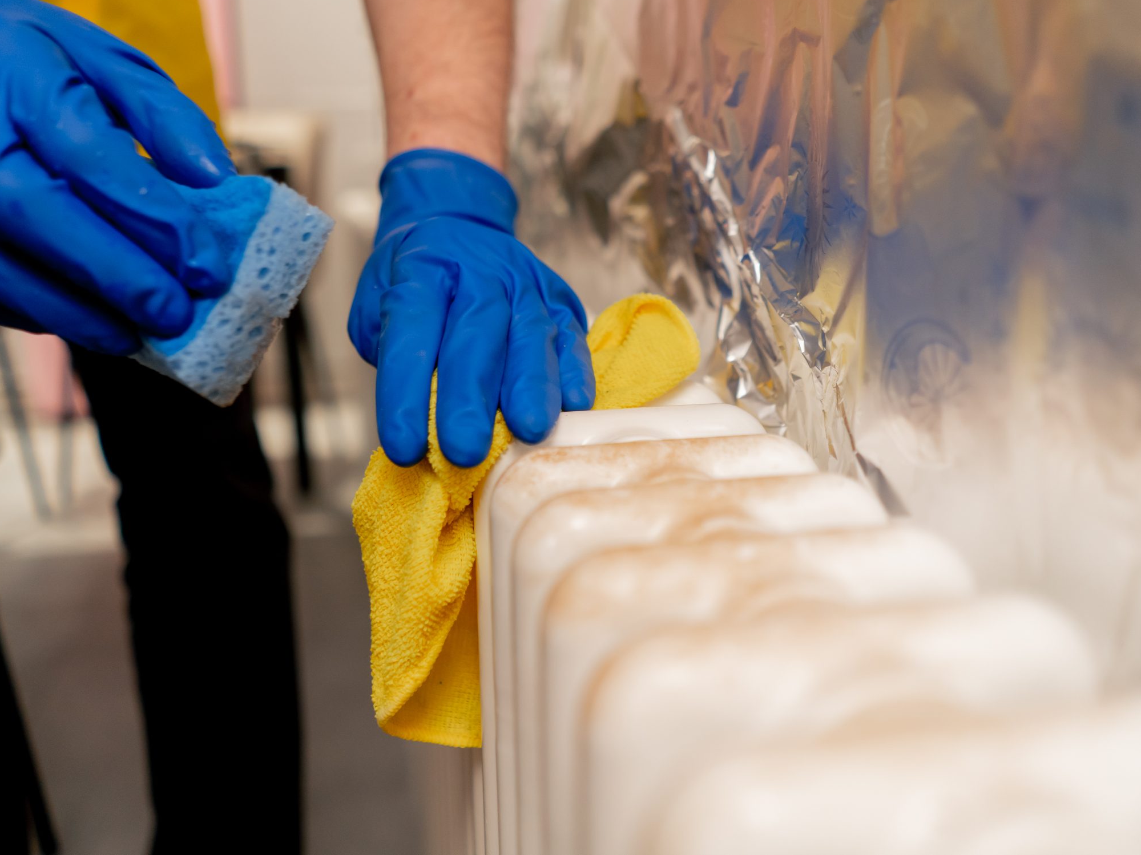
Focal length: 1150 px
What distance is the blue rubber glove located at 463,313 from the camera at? 64.5 cm.
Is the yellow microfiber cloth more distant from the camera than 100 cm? No.
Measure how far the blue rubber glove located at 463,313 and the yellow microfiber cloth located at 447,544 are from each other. 13.2 cm.
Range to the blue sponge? 58.4 cm.
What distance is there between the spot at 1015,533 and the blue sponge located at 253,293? 38.1 cm.
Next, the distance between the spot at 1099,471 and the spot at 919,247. 13.9 cm.
